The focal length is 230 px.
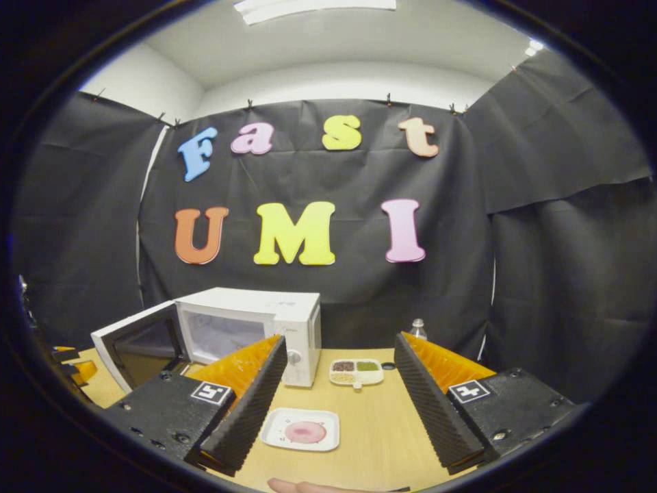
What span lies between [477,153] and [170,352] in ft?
5.185

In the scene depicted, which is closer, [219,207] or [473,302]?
[473,302]

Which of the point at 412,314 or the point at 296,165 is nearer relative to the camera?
the point at 412,314

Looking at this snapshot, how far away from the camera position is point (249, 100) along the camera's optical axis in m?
0.930

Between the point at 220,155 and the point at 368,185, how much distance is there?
2.428 ft

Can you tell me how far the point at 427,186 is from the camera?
0.858 metres

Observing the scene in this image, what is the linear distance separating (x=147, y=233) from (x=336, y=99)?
1253mm

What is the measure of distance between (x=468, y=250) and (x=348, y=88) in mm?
1249

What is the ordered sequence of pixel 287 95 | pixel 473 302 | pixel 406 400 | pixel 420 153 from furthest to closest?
pixel 287 95 > pixel 420 153 > pixel 473 302 > pixel 406 400

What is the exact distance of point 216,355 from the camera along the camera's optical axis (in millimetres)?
557

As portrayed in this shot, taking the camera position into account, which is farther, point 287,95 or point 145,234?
point 287,95

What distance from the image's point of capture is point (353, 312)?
827 millimetres

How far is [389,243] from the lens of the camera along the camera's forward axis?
85.2 cm

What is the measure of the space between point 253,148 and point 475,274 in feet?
3.992

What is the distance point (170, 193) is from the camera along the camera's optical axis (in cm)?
85.0

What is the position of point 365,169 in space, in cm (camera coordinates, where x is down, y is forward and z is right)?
(-38.7, 90.7, 16.0)

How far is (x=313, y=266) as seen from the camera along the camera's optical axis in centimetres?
87.2

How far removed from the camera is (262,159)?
932 mm

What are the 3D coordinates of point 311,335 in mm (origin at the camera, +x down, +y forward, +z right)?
(259, 523, -44)

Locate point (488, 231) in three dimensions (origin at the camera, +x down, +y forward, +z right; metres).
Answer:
(-0.080, 0.799, 0.723)

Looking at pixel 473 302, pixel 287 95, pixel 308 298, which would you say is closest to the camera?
pixel 308 298

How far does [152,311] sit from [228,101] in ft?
4.702

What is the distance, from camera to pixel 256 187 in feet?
3.032
